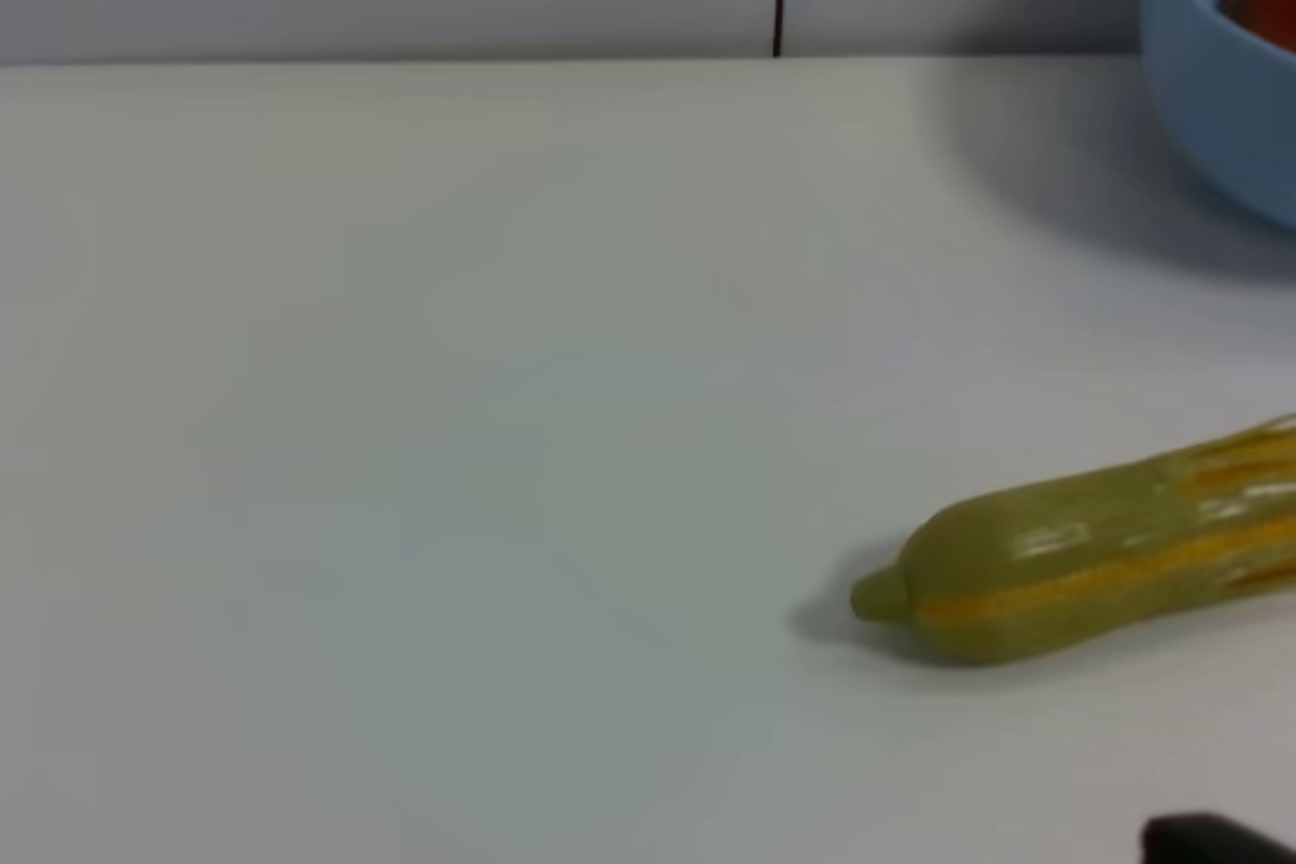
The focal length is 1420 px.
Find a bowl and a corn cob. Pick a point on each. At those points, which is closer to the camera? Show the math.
Bowl: at (1229, 106), depth ≈ 46.8 cm
Corn cob: at (1096, 570), depth ≈ 35.6 cm
Compare the depths: 35.6 < 46.8
Closer to the camera: corn cob
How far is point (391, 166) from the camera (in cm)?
55.7
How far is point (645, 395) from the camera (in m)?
0.462
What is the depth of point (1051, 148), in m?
0.549
